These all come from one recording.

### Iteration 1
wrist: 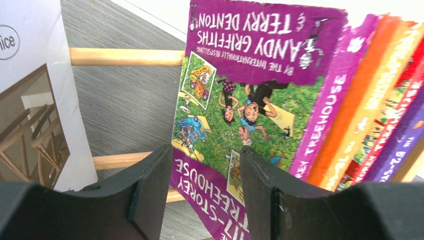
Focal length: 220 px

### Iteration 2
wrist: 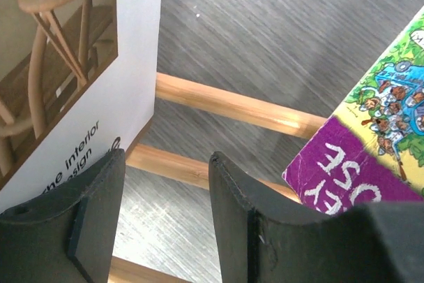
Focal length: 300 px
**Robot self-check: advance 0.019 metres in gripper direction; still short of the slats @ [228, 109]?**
yep

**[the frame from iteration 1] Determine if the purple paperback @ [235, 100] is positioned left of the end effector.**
nope

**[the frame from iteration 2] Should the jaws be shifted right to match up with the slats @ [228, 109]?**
yep

